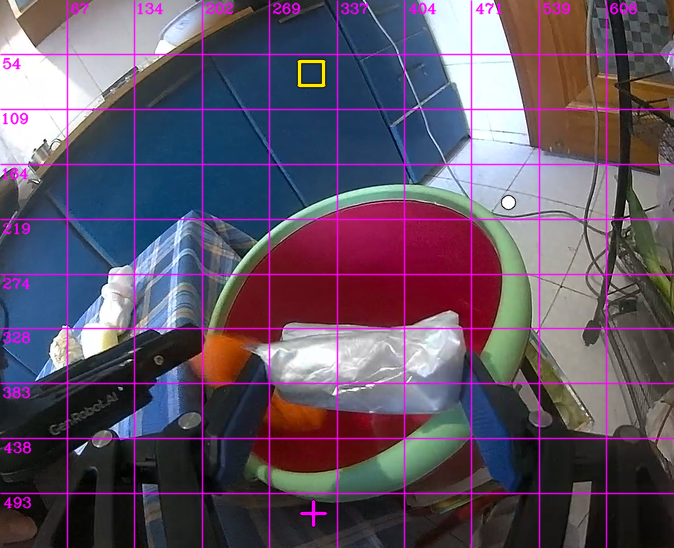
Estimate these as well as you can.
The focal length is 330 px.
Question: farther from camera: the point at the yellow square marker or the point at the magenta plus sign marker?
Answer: point at the yellow square marker

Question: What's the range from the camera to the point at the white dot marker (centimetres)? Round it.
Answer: 90

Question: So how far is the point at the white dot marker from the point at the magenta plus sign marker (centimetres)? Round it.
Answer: 98

